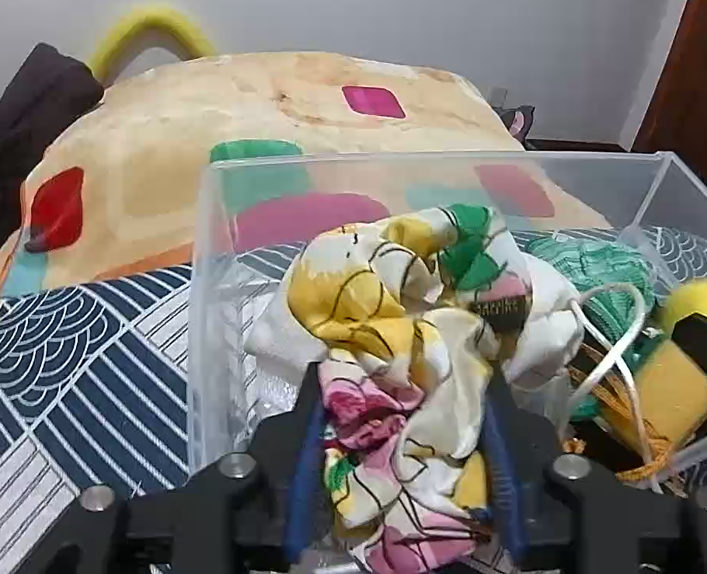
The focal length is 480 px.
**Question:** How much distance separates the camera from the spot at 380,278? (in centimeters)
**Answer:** 9.9 cm

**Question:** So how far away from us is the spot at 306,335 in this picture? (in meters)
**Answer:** 0.105 m

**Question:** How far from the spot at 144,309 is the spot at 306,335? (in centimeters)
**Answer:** 15.0 cm

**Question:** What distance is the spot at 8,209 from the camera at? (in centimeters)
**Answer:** 49.5 cm

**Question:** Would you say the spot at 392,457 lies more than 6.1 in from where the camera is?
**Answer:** no

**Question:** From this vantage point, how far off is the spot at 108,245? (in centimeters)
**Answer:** 43.2 cm

